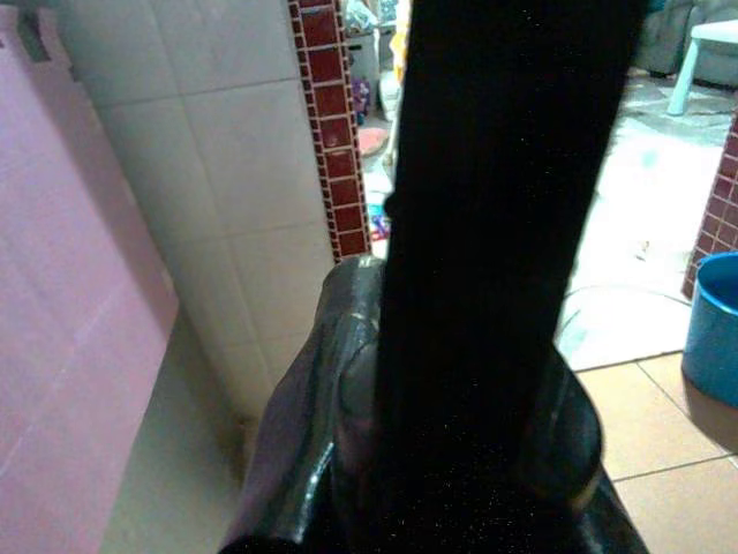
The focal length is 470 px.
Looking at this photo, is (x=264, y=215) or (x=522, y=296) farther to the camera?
(x=264, y=215)

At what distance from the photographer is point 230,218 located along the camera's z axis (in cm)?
83.8

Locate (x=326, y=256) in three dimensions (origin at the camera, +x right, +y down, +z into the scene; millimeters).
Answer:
(-86, -34, 896)

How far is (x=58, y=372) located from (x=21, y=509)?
0.370 feet

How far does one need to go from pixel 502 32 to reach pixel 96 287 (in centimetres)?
55.6

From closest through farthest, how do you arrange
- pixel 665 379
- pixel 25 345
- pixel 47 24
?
pixel 25 345
pixel 47 24
pixel 665 379

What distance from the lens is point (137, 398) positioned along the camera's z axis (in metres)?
0.54

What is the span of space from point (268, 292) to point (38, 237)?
513mm

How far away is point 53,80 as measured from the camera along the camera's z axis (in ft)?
1.71

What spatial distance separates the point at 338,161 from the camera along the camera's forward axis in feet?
2.60

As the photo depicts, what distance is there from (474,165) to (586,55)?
15mm

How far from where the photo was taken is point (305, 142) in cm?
77.9

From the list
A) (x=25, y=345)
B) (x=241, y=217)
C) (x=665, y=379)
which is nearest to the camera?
(x=25, y=345)

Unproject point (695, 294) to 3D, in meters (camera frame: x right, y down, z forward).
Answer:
(0.685, 0.043, 0.985)

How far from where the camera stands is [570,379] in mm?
66

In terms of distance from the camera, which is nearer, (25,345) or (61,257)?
(25,345)

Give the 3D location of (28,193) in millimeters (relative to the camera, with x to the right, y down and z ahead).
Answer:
(-314, -74, 427)

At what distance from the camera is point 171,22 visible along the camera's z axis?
66.9 centimetres

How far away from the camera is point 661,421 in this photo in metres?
1.01

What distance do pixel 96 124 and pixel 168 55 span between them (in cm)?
16.6

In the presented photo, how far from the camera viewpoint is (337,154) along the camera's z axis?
30.96 inches

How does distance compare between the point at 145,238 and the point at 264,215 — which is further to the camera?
the point at 264,215
